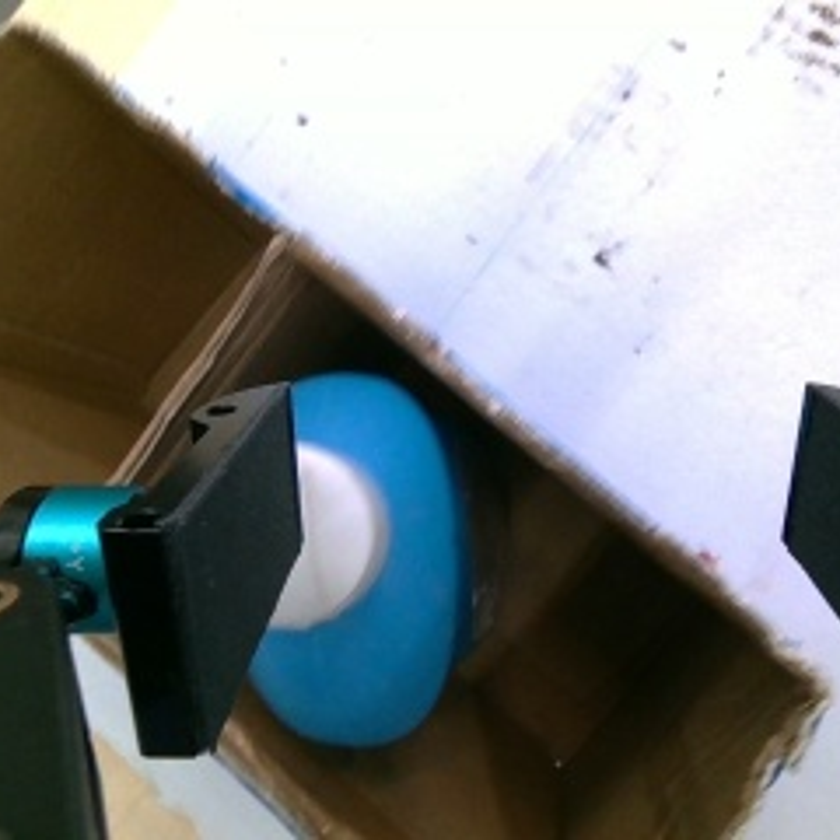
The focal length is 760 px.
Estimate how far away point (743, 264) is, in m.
0.322
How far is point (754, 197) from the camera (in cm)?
32.5
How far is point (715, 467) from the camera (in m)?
0.314
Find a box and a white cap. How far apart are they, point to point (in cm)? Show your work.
Box: at (43, 292), depth ≈ 26.1 cm
White cap: at (341, 509), depth ≈ 15.1 cm
Offset in the image plane ≈ 13.8 cm
Depth offset = 26.1 − 15.1 = 11.0 cm
Distance = √(offset in the image plane² + depth offset²) = √(13.8² + 11.0²) = 17.6 cm
